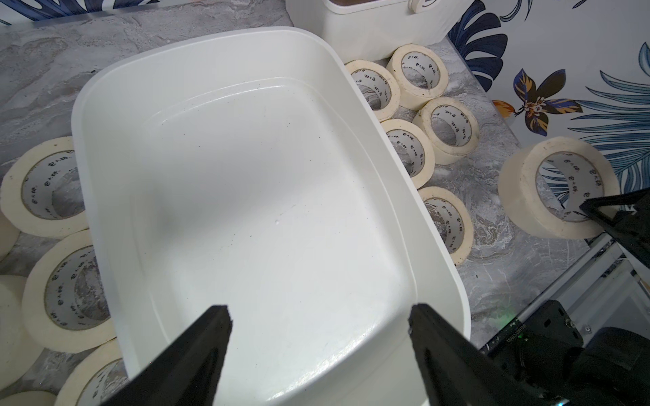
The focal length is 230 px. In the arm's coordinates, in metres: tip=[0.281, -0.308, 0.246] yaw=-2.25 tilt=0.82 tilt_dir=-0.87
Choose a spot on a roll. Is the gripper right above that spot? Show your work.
Roll: pixel (583, 165)
Spot straight below the gripper: (286, 288)
Error right in the picture ≈ 0.349 m
Error up in the picture ≈ 0.134 m
Picture right, in the arm's axes = (cos(yaw), sin(yaw)) = (cos(-2.25), sin(-2.25)) = (-0.628, -0.778)
Picture up, in the arm's axes = (-sin(yaw), cos(yaw)) = (0.778, -0.628)
Move = error right × picture right + error up × picture up = 0.349 × (-0.628, -0.778) + 0.134 × (0.778, -0.628) = (-0.115, -0.356) m
New position = tip + move = (0.281, -0.308) + (-0.115, -0.356) = (0.166, -0.664) m
Length of the move = √((-0.115)² + (-0.356)²) = 0.374 m
Lined up (within 0.02 m)? 0.374 ≥ 0.02, so no
